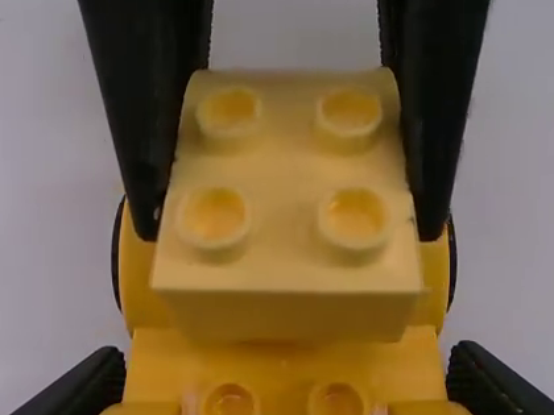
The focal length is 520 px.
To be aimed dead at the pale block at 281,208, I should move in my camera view up.
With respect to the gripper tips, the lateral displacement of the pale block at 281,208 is 1 millimeter left.
